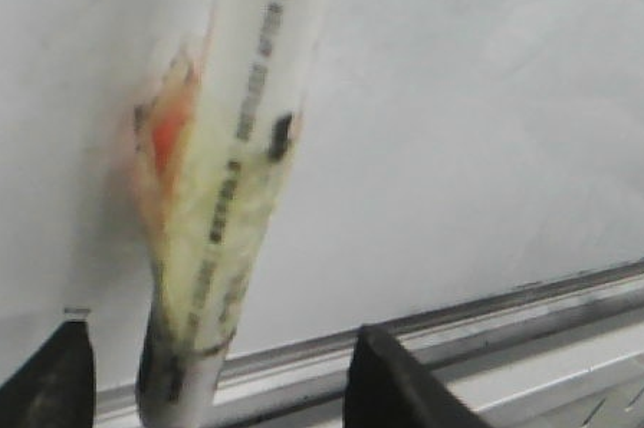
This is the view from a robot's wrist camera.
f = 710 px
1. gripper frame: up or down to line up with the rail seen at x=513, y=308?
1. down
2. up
1. down
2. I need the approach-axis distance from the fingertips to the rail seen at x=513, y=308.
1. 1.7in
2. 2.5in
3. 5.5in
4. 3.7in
4. 3.7in
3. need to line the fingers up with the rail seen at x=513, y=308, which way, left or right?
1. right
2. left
1. right
